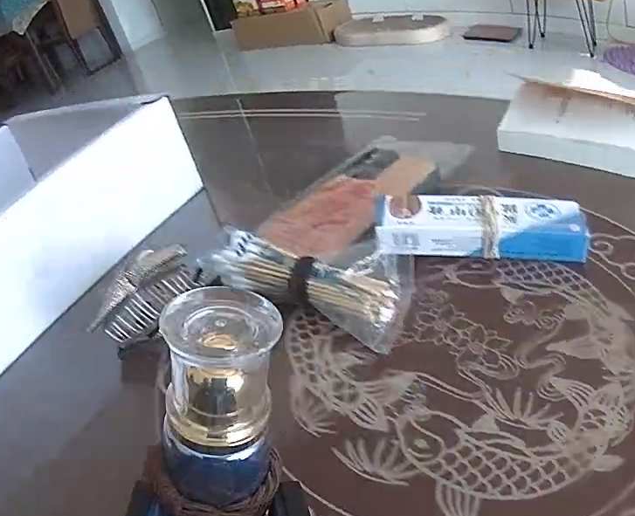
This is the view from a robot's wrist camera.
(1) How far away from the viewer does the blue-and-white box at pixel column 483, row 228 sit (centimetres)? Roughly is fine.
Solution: 33
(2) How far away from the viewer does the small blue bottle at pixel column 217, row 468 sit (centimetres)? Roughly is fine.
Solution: 9
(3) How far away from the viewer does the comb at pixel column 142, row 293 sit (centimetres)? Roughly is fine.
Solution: 32
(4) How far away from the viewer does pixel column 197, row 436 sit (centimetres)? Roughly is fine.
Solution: 9
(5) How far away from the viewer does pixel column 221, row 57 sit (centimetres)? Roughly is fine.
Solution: 330
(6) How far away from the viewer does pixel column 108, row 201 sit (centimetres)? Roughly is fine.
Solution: 42
